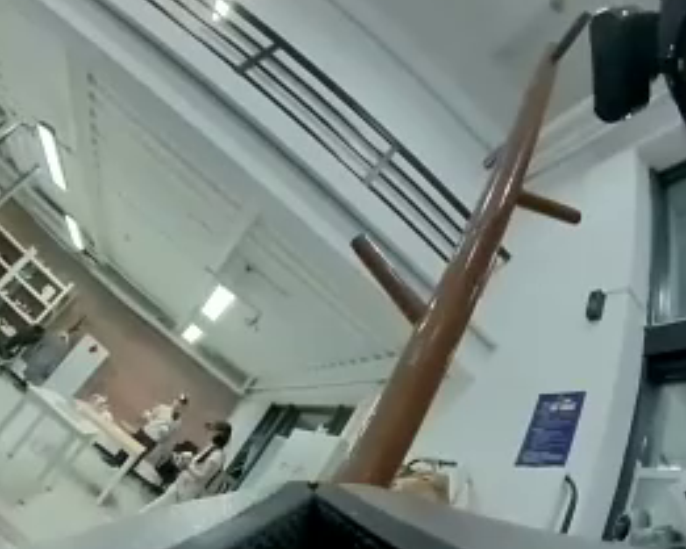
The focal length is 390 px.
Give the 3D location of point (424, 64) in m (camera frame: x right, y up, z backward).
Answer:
(0.886, 2.240, -3.961)

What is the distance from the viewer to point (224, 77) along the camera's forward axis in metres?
2.452

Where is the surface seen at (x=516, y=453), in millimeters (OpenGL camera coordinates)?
(967, -972, -1991)

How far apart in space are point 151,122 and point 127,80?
0.342 meters

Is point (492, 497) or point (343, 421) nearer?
point (492, 497)

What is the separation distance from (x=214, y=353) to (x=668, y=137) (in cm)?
678.2

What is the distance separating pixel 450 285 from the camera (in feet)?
0.920

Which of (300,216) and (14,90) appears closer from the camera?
(300,216)

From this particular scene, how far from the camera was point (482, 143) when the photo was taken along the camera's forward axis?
13.827 ft

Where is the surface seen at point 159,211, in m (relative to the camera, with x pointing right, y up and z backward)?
(-1.963, 0.695, -3.968)

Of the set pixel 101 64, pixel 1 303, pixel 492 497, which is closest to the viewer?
pixel 492 497

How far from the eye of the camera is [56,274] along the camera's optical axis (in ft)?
19.470

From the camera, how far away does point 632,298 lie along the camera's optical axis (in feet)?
7.109

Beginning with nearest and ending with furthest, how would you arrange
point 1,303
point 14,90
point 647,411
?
point 647,411
point 14,90
point 1,303

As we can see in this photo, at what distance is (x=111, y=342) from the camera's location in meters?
6.078

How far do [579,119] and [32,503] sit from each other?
5.945m

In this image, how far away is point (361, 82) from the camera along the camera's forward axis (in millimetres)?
3573

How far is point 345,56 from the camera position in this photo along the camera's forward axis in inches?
142.71

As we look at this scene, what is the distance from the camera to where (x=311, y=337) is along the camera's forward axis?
4.462 m

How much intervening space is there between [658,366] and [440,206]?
2108mm

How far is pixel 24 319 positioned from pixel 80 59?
505.0 centimetres

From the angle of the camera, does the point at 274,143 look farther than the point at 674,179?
No

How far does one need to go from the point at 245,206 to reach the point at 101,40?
151.6 cm
